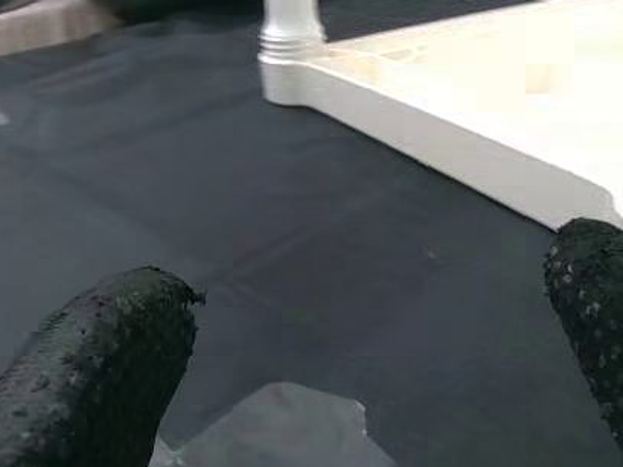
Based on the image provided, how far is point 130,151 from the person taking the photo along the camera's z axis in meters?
0.384

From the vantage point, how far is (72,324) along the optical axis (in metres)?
0.073

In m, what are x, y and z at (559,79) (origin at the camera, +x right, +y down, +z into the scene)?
(0.170, -0.106, 0.416)

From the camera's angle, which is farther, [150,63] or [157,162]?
[150,63]

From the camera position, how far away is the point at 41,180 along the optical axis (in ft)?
1.161

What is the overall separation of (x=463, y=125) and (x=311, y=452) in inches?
7.61

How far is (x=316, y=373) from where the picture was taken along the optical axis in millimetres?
203

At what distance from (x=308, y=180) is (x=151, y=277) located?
0.828 ft

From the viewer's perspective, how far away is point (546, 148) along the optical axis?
10.97 inches

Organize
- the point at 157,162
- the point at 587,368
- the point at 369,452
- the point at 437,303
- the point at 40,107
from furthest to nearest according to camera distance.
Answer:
1. the point at 40,107
2. the point at 157,162
3. the point at 437,303
4. the point at 369,452
5. the point at 587,368

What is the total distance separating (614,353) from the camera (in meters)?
0.076

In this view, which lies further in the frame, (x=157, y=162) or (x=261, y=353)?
(x=157, y=162)

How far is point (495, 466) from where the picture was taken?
16.7 cm

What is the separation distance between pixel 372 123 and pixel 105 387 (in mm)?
324

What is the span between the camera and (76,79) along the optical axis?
530mm

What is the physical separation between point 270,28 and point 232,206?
18.1 cm

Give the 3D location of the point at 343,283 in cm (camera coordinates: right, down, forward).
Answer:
(1.3, 2.0, 24.8)
